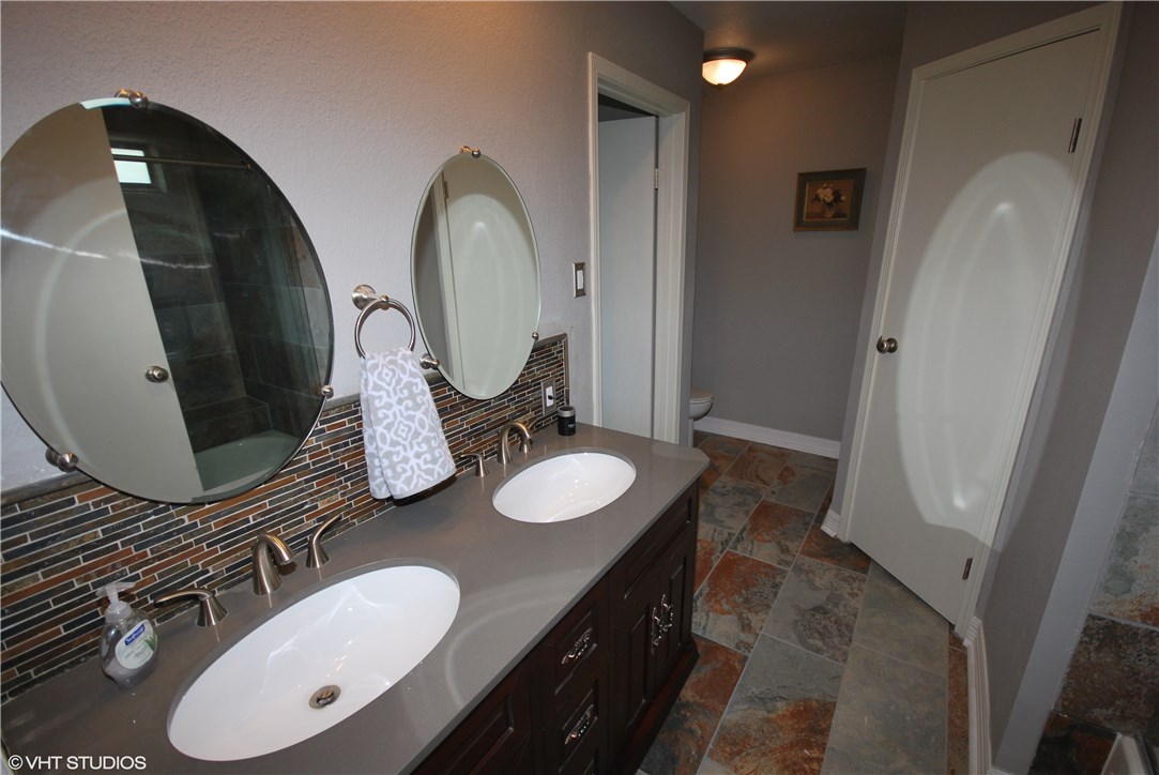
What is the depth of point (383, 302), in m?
1.040
